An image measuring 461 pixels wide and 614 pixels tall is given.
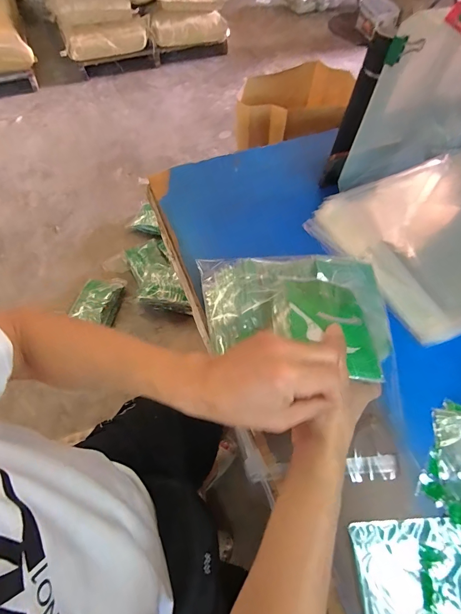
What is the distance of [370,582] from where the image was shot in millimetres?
342

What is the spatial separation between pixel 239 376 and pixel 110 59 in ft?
8.717

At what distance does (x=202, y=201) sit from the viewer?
623 mm

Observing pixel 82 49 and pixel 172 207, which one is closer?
pixel 172 207

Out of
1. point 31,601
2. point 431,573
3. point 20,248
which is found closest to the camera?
point 31,601

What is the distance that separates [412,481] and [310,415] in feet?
0.725

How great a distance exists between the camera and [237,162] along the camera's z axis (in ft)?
2.175

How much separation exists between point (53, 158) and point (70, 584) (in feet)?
6.710

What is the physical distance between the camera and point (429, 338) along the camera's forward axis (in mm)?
476

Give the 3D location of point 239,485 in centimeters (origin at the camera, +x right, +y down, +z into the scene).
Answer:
(2.8, 57.9, 102.6)

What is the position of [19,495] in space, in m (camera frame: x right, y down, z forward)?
(-0.170, 0.152, 0.254)

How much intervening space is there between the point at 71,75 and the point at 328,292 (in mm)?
2712

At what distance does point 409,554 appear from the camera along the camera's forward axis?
358 mm

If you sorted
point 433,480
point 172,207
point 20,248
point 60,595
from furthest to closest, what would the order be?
point 20,248, point 172,207, point 433,480, point 60,595

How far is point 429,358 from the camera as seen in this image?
46.7 cm

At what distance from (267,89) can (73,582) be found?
124.3cm

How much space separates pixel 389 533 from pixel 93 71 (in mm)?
2872

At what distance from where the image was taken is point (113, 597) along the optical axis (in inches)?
11.97

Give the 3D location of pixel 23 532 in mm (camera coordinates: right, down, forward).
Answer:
(-161, 176, 245)

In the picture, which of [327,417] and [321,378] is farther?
[327,417]

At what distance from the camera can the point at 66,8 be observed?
6.124 ft

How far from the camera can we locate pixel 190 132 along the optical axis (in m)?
1.993

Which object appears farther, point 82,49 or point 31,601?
point 82,49
